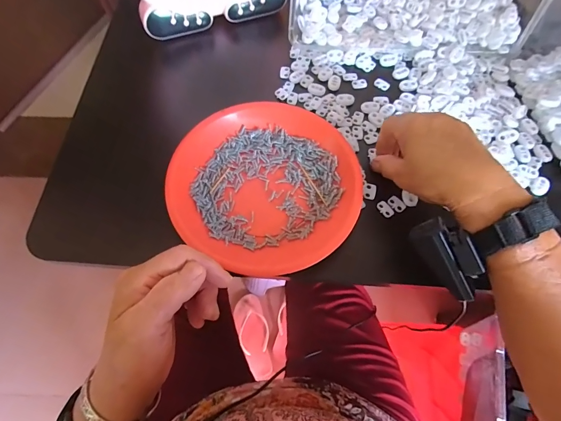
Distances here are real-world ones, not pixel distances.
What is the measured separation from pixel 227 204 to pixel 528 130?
0.359 metres

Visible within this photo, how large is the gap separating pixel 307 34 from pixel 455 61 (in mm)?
191

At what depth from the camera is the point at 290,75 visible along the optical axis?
42.7cm

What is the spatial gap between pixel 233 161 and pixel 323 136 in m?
0.104

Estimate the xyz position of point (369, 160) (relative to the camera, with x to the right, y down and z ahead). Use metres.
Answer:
(0.100, -0.058, 0.380)

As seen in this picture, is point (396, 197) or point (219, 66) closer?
point (396, 197)

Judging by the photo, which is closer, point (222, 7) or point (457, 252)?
point (457, 252)

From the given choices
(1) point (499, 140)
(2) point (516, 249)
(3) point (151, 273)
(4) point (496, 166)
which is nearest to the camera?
(3) point (151, 273)

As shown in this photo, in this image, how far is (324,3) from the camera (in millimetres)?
471

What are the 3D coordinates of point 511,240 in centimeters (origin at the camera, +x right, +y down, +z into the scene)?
(17.1, 2.2, 25.2)

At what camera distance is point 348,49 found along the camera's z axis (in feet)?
1.441

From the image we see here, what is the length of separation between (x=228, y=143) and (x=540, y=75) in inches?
15.43

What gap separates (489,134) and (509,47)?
13.6 centimetres

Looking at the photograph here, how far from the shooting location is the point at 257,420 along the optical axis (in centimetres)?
30.5

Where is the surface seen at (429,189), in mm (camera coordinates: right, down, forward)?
(128, -18, 288)

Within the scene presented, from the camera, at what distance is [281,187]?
358 mm

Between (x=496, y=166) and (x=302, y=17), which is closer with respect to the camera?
(x=496, y=166)

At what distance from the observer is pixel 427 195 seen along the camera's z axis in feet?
0.956

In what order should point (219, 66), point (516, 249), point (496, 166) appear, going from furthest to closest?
point (219, 66) → point (496, 166) → point (516, 249)

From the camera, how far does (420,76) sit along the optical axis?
0.427 meters

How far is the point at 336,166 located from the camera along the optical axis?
35.7 cm

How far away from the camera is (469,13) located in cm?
43.3

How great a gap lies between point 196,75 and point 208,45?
0.167 feet
